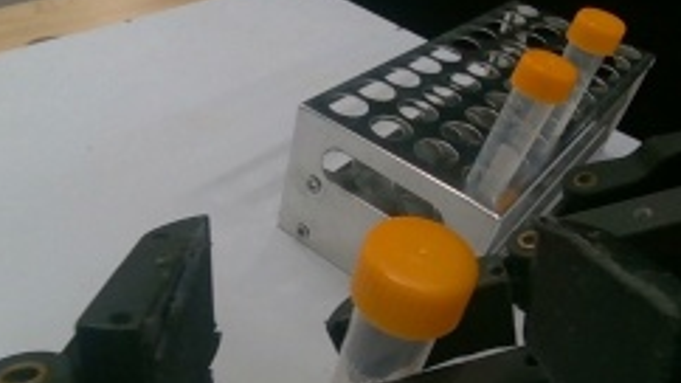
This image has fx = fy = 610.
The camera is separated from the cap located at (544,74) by 21 cm.
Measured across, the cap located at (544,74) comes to 2 cm.
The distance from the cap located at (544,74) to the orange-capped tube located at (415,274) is 14 cm.
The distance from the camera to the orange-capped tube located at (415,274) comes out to 10 cm.
